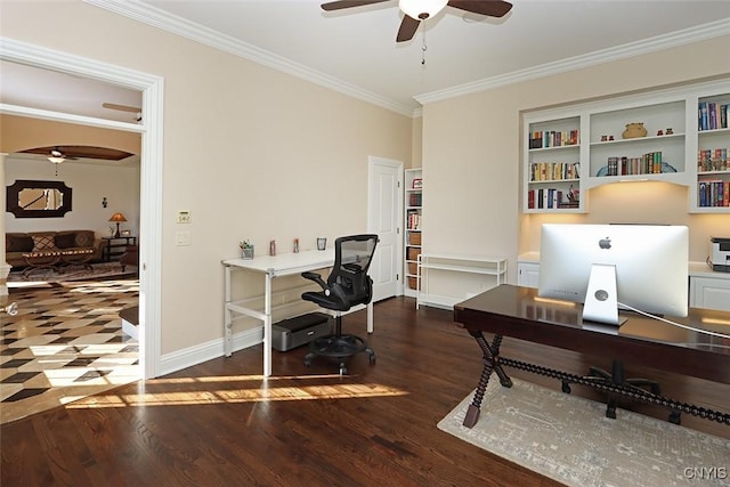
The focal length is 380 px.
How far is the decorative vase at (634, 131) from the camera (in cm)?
388.7
